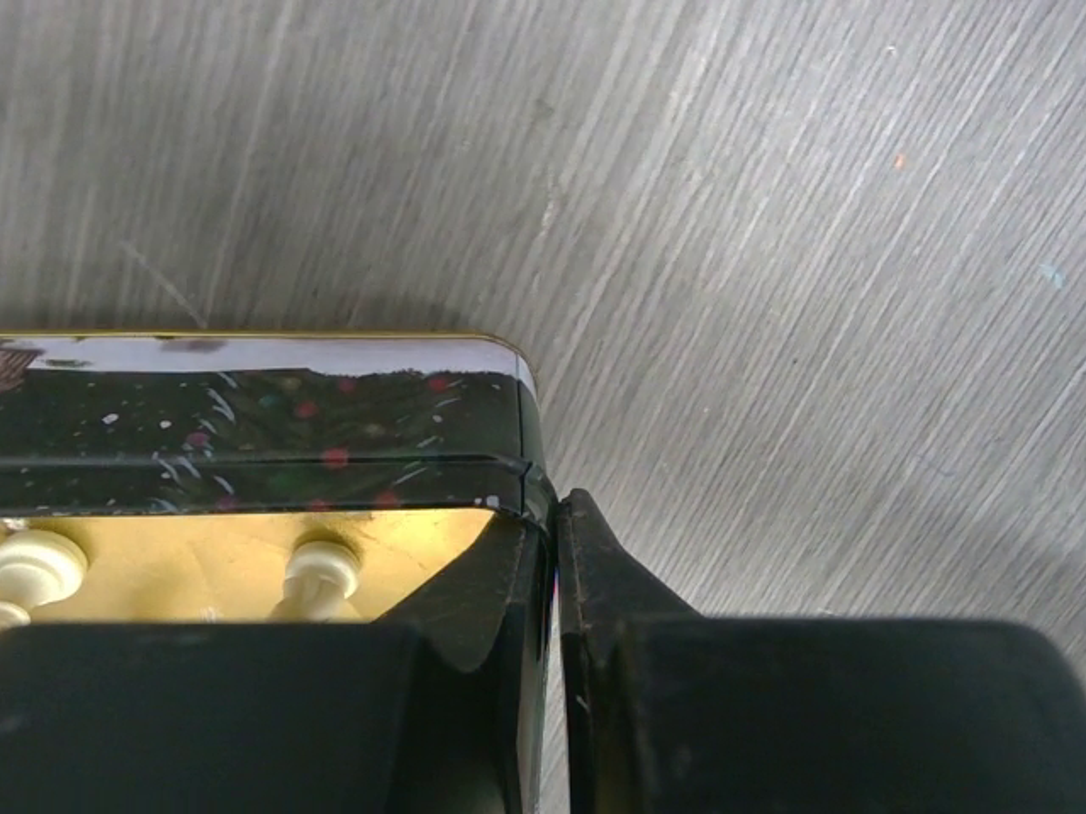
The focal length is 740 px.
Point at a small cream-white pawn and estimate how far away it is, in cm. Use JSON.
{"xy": [323, 568], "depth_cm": 17.3}
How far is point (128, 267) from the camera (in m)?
0.181
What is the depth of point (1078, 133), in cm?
18.0
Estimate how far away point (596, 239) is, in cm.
18.4
